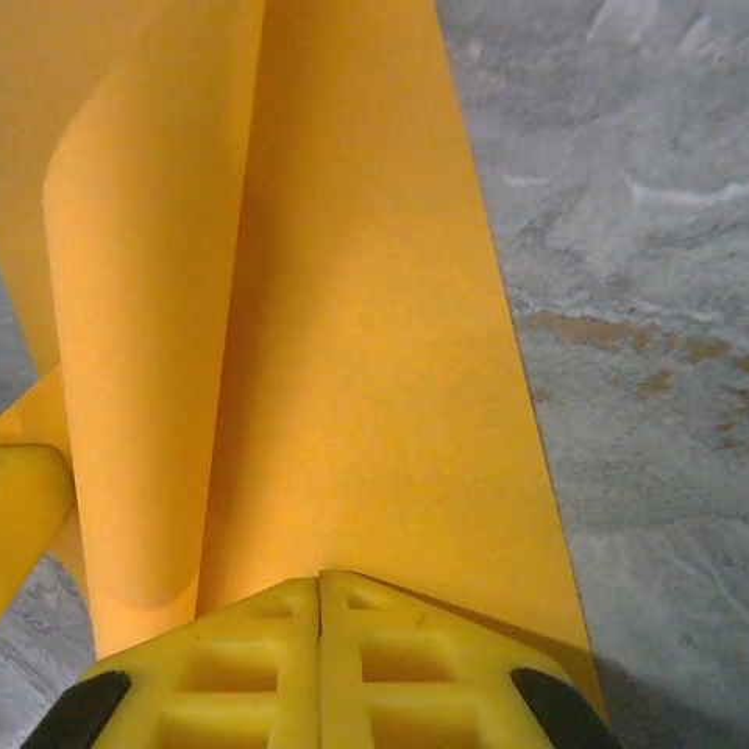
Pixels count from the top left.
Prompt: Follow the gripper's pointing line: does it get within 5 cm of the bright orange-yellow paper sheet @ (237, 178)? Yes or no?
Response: no

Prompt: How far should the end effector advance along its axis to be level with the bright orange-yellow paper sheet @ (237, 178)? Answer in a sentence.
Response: The fingertips would draw level with the bright orange-yellow paper sheet @ (237, 178) after a forward move of 0.008 m.

